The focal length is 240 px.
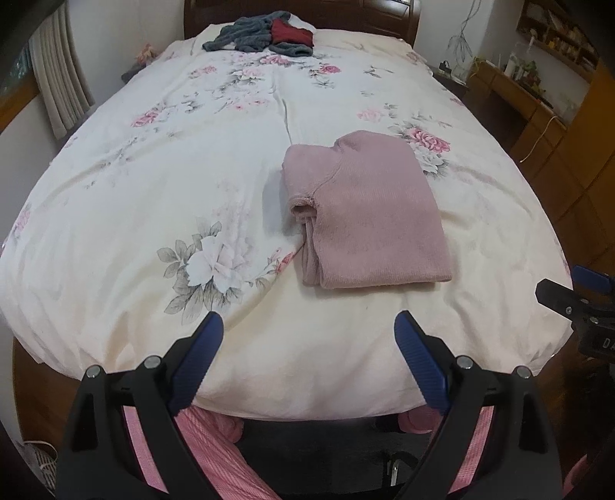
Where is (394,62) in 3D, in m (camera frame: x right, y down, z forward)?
(0.490, -1.076, 0.941)

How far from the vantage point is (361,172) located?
1.112ft

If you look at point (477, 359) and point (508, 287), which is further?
point (508, 287)

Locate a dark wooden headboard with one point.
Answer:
[307,15]

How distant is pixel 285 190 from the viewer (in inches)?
15.84

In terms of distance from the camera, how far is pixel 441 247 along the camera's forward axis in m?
0.313

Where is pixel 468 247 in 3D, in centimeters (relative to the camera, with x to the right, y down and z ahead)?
(29.4, -1.0, 36.0)

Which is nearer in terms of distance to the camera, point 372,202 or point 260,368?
point 260,368

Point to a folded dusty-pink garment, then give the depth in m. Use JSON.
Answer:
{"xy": [362, 212], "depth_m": 0.312}

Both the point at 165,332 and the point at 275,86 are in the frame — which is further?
the point at 275,86

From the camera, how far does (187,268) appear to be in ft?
1.046

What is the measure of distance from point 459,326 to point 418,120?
600mm

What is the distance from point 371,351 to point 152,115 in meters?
0.855

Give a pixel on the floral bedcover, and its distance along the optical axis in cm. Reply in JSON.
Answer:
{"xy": [153, 172], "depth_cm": 41.1}

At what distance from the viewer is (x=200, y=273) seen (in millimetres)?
317

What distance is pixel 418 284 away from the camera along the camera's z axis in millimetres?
331

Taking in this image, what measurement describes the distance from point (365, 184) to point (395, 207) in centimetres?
5.5

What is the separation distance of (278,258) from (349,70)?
35.90 inches

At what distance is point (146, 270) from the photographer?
308mm

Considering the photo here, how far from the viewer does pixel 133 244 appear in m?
0.325
